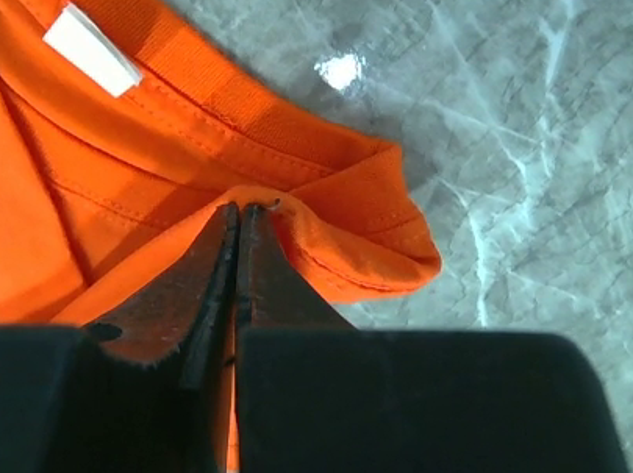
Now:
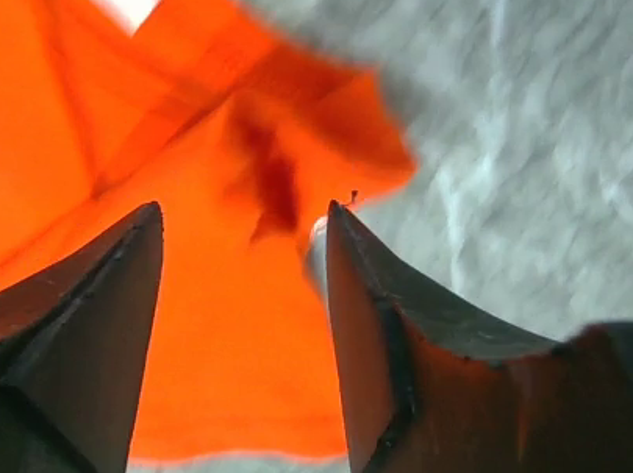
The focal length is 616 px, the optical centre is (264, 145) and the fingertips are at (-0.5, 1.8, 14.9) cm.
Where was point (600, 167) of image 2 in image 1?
out of view
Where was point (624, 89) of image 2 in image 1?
out of view
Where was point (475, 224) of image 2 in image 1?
[506, 266]
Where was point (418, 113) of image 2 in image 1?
[449, 157]
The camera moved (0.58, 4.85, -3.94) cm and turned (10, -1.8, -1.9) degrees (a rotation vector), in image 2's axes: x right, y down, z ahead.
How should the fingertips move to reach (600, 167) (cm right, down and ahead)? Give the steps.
Match in image 1: out of view, so can't triangulate
Estimated depth: about 21.5 cm
Right of the camera: about 11.9 cm
Down from the camera: about 0.8 cm
From the fingertips = (right, down, depth) - fingertips = (11.9, 0.8, 21.5) - (-0.5, 1.8, 14.9) = (12.4, -1.0, 6.6) cm
Would closing now pinch that exact spot? no
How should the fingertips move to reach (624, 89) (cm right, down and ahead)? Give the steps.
Match in image 1: out of view, so can't triangulate
Estimated depth: about 20.4 cm
Right of the camera: about 12.1 cm
Down from the camera: about -1.9 cm
From the fingertips = (right, down, depth) - fingertips = (12.1, -1.9, 20.4) - (-0.5, 1.8, 14.9) = (12.6, -3.7, 5.5) cm
Would closing now pinch that exact spot? no
